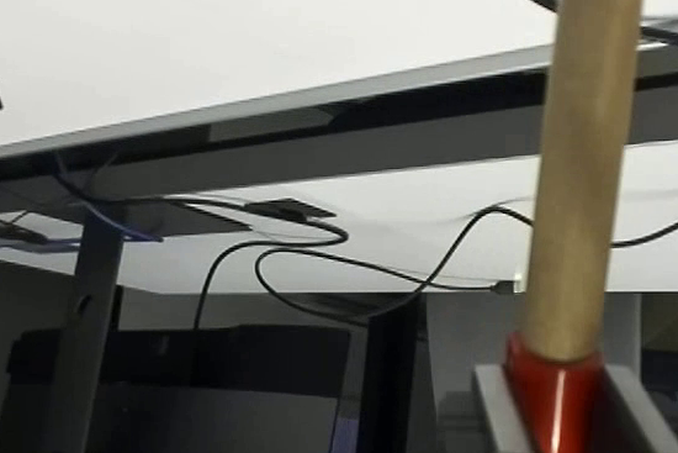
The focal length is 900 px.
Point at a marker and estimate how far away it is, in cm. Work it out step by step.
Position in the image: (591, 126)
Opposite edges: (536, 192), (617, 204)
Size in the image = √((617 − 536)² + (204 − 192)²) = 82 px
True size ≈ 1.4 cm
Depth = focal length × true size / size in the image = 900 × 1.4 / 82 = 15.4 cm
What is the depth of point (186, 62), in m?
0.613
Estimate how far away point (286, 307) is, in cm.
176.8
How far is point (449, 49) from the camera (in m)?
0.549
